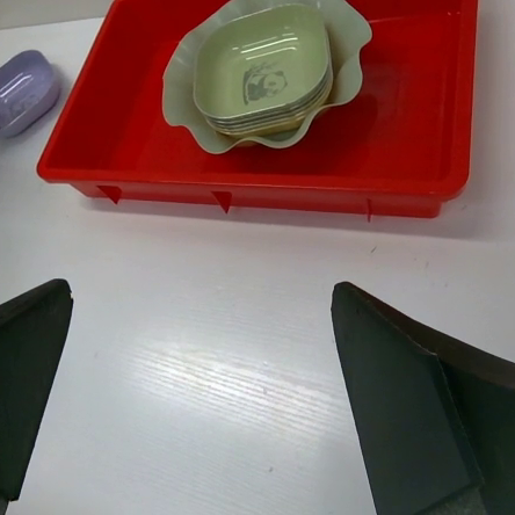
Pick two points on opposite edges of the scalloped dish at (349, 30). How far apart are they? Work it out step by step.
Actual span ≈ 20.9 cm
Edges: (189, 129), (348, 5)
Apparent span = sqrt((348 - 189)^2 + (129 - 5)^2) = 202 px
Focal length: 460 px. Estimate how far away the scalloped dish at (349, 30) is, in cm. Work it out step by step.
Depth = focal length * actual span / apparent span = 460 * 20.9 / 202 = 47.6 cm
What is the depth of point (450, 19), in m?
0.493
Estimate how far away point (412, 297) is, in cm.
38.8
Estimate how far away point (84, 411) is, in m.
0.449
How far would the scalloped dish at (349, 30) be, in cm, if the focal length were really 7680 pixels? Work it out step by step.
Depth = focal length * actual span / apparent span = 7680 * 20.9 / 202 = 794.6 cm
